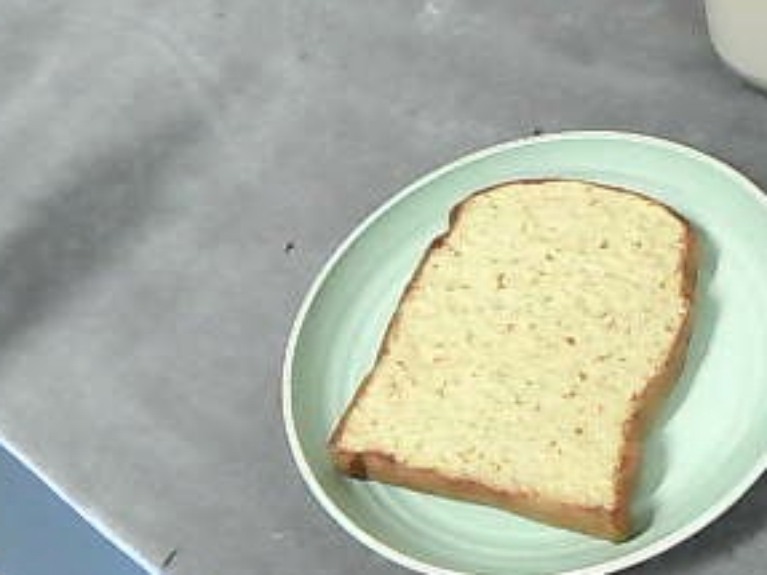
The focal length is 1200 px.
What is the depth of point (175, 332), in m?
0.55
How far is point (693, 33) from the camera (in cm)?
51.8
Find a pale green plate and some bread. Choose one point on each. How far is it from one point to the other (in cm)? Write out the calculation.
Pale green plate: at (738, 394), depth ~ 42.5 cm
Bread: at (514, 391), depth ~ 44.1 cm
Offset in the image plane ~ 7.6 cm
Depth offset = 44.1 - 42.5 = 1.6 cm
Straight-line distance = sqrt(offset in the image plane**2 + depth offset**2) = sqrt(7.6**2 + 1.6**2) = 7.8 cm
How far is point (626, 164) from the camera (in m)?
0.47
